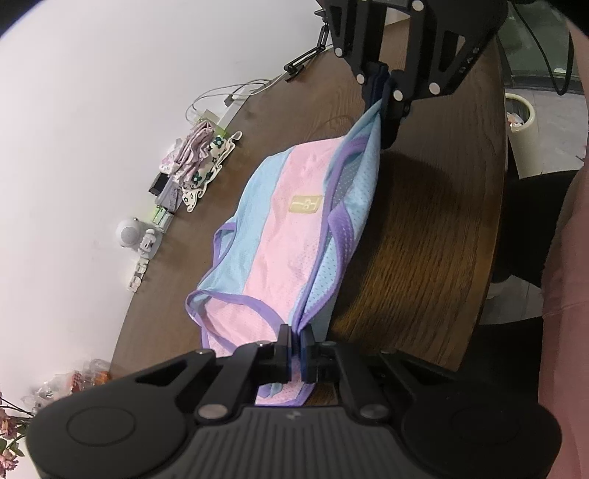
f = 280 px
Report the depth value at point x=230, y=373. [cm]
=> Around 8.2 cm
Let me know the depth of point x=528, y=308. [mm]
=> Around 544 mm
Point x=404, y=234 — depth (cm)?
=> Around 18.3 cm
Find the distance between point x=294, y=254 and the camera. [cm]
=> Around 24.5 cm
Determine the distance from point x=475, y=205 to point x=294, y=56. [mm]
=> Around 1064 mm
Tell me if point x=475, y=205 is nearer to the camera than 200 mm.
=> Yes
